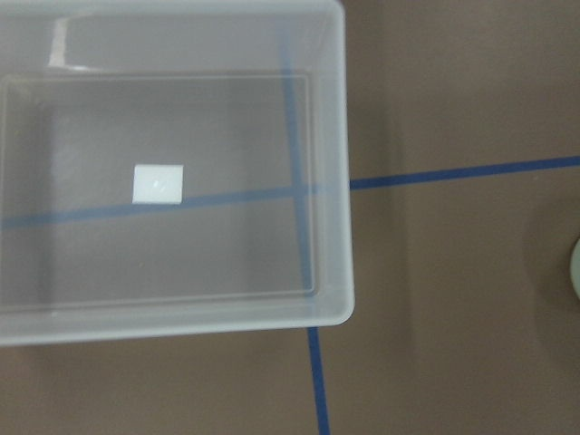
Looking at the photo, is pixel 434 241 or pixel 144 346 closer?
pixel 144 346

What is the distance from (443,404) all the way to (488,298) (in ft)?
0.362

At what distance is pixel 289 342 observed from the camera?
395mm

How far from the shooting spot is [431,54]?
0.433m

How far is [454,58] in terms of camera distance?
43.4 cm

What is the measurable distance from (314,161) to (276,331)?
16.7cm

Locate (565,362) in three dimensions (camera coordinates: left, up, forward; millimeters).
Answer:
(-269, -140, 409)

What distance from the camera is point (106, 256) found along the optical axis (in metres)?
0.393

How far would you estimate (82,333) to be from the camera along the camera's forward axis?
291 millimetres

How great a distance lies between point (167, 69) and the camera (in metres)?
0.410

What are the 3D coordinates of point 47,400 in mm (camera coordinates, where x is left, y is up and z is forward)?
(218, -162, 377)

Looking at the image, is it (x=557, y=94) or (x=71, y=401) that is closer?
(x=71, y=401)

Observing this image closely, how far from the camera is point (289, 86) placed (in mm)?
419

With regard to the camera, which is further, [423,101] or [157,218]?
[423,101]

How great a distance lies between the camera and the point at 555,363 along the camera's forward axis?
408 millimetres

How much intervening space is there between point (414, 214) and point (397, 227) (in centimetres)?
2.2

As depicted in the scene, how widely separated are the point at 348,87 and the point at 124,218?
0.253m

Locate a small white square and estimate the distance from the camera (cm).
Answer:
(157, 183), 40.2 cm
